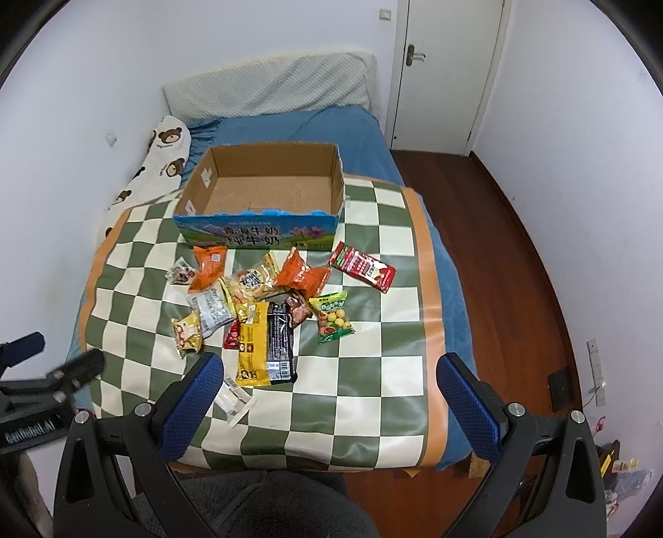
**How far back from the lens is point (492,222) (centimetres)? Round it. Number only.**
164

**How far does the bear-print pillow located at (163,159) lie from the point of view of this shot (centimetres)? Round it. Number only.**
119

**Which one is less deep in the scene, the red packet located at (361,267) or point (250,352)?**
point (250,352)

**Under 30 centimeters from the camera, the yellow-and-black pack located at (261,344)?**
nope

**Less than 30 centimeters between the lens and the green-and-white checked cloth located at (364,373)?**
nope

**Is point (419,111) nearer the camera than the green candy bag located at (333,317), or is it the reverse?**
green candy bag located at (333,317)

**Determine whether point (297,94) is located at a distance greater than 200 centimeters from the camera.**
nope

**how far away is the yellow-and-black pack located at (261,344) from the green candy bag located at (333,317)
Give it in centimetres. Round it. Number only.**
15

